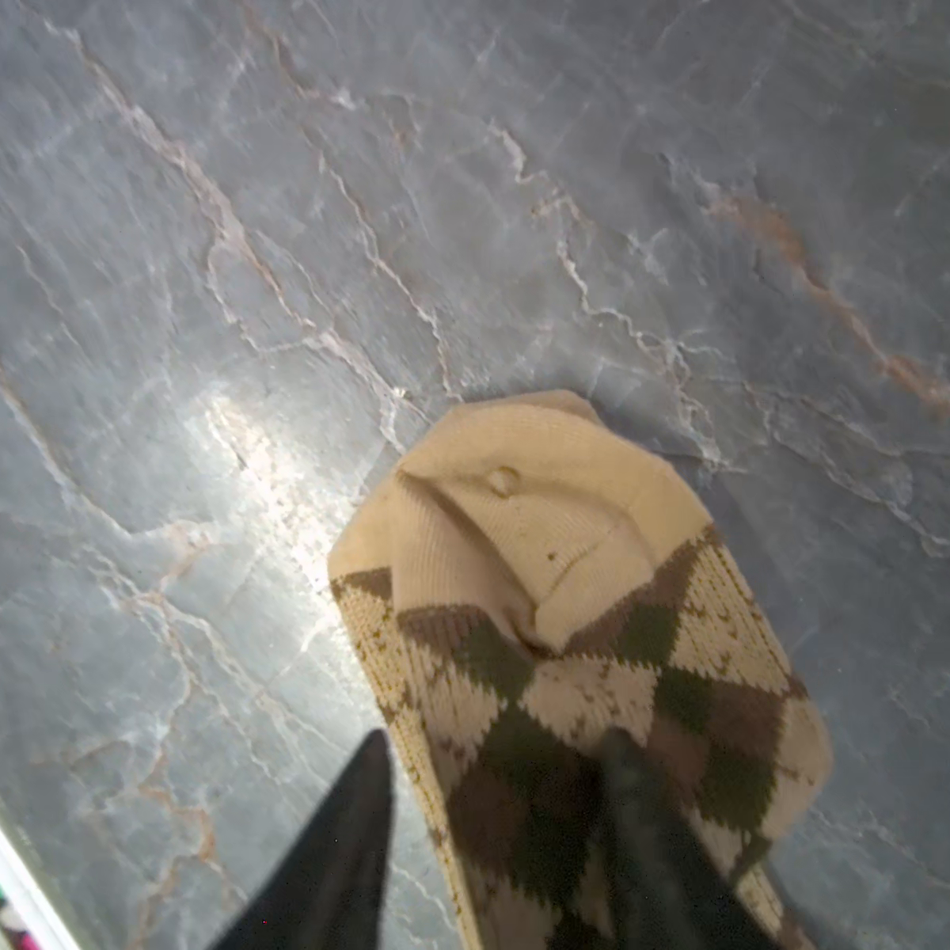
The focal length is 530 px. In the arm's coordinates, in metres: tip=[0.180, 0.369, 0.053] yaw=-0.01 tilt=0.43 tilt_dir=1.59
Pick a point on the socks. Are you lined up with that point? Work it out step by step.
Socks: pixel (551, 533)
Spot straight below the gripper: (497, 669)
Error right in the picture ≈ 0.013 m
Error up in the picture ≈ 0.034 m
Picture right, in the arm's axes = (cos(yaw), sin(yaw)) = (cos(-0.01), sin(-0.01)) = (1.000, -0.010)
Picture up, in the arm's axes = (-sin(yaw), cos(yaw)) = (0.010, 1.000)
Move = error right × picture right + error up × picture up = 0.013 × (1.000, -0.010) + 0.034 × (0.010, 1.000) = (0.013, 0.034) m
New position = tip + move = (0.180, 0.369) + (0.013, 0.034) = (0.193, 0.403) m
Distance to move = √(0.013² + 0.034²) = 0.036 m
Lined up (within 0.02 m)? 0.036 ≥ 0.02, so no
